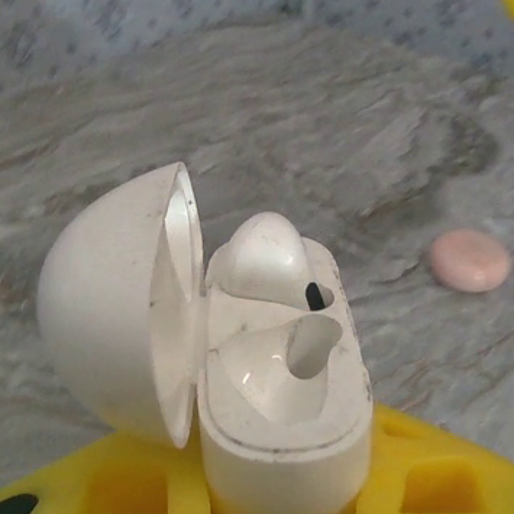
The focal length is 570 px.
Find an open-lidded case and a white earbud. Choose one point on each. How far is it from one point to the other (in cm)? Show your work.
Open-lidded case: pixel (248, 346), depth: about 7.2 cm
White earbud: pixel (264, 267), depth: about 8.0 cm
Offset across the image: about 1.0 cm
Depth offset = 8.0 - 7.2 = 0.8 cm
Total distance = sqrt(offset across the image^2 + depth offset^2) = sqrt(1.0^2 + 0.8^2) = 1.3 cm
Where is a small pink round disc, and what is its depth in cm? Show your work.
Location: (471, 261)
Opposite edges: (430, 260), (510, 260)
Size in the image = 510 - 430 = 80 px
True size: about 4.9 cm
Distance from the camera = focal length * true size / size in the image = 570 * 4.9 / 80 = 34.9 cm
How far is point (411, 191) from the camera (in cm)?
44.5
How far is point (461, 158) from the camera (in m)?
0.49
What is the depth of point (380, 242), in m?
0.39
